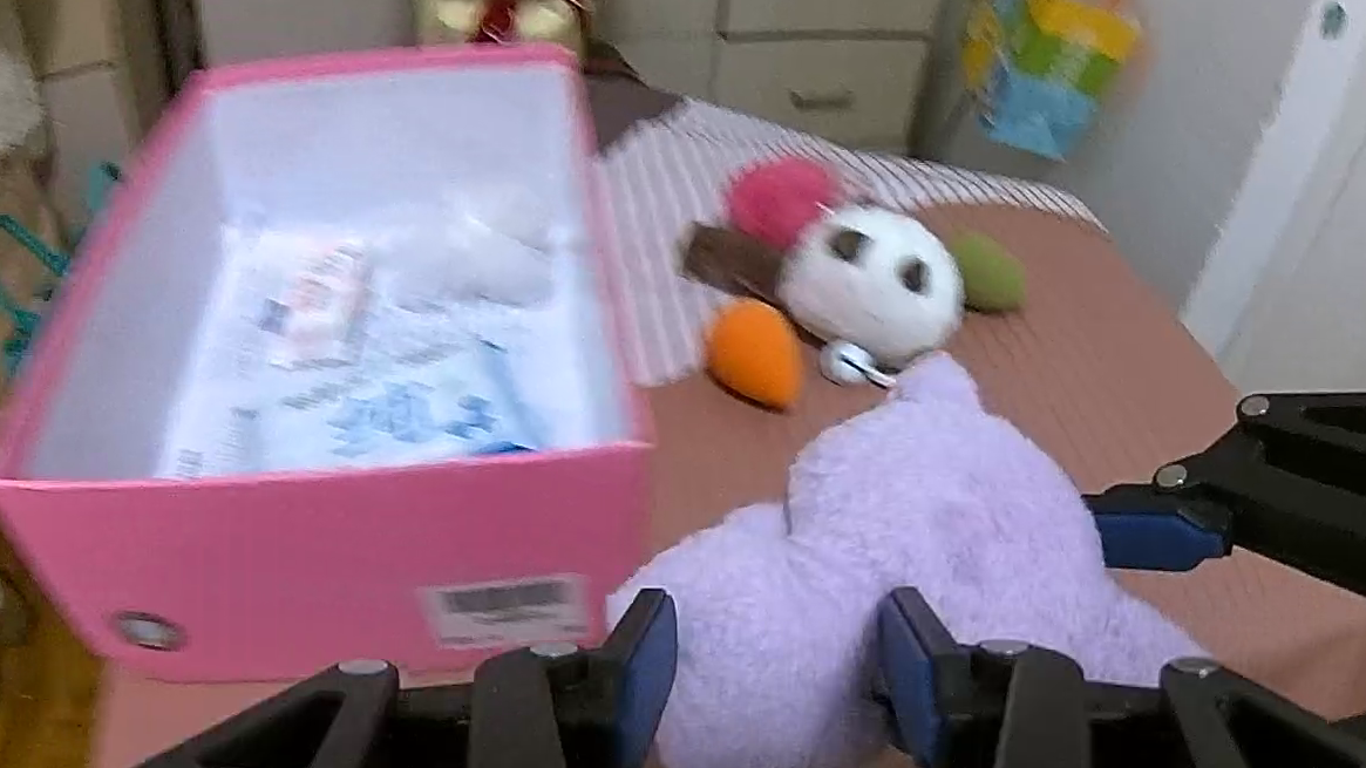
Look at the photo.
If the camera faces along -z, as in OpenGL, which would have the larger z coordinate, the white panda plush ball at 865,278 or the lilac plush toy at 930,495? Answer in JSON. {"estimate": "the lilac plush toy"}
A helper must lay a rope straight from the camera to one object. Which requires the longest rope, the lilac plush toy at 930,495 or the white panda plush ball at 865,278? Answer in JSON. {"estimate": "the white panda plush ball"}
